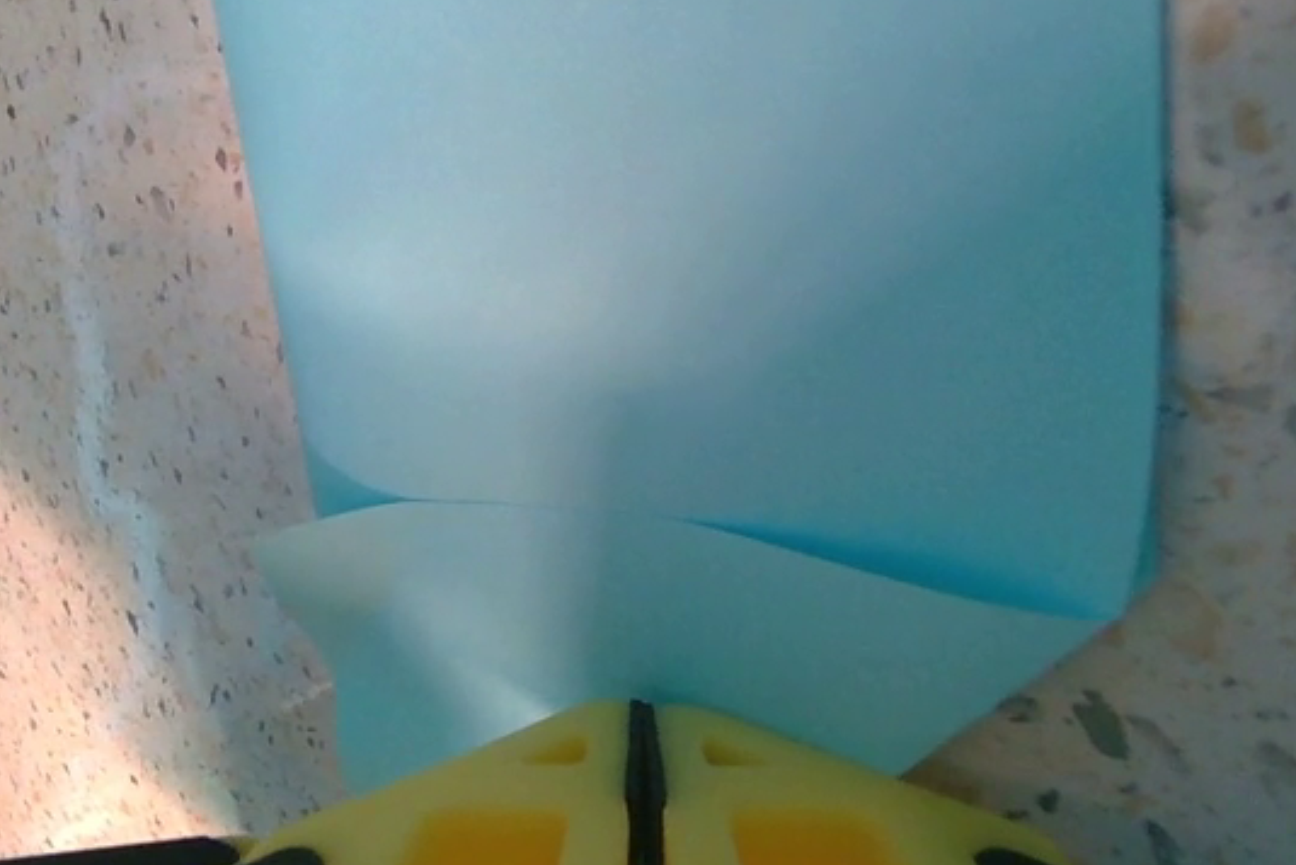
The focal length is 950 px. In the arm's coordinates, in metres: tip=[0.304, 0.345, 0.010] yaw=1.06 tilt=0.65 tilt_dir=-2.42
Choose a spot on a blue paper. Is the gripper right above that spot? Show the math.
Blue paper: pixel (706, 146)
Going straight down, the gripper lands at: (655, 741)
Gap right in the picture ~ 0.007 m
Gap up in the picture ~ 0.057 m
Picture right, in the arm's axes = (cos(yaw), sin(yaw)) = (cos(1.06), sin(1.06)) = (0.489, 0.872)
Picture up, in the arm's axes = (-sin(yaw), cos(yaw)) = (-0.872, 0.489)
Move = gap right * picture right + gap up * picture up = 0.007 * (0.489, 0.872) + 0.057 * (-0.872, 0.489) = (-0.046, 0.034) m
Target = tip + move = (0.304, 0.345) + (-0.046, 0.034) = (0.258, 0.379) m
Length of the move = sqrt((-0.046)**2 + 0.034**2) = 0.057 m
Lined up (within 0.02 m)? 0.057 >= 0.02, so no
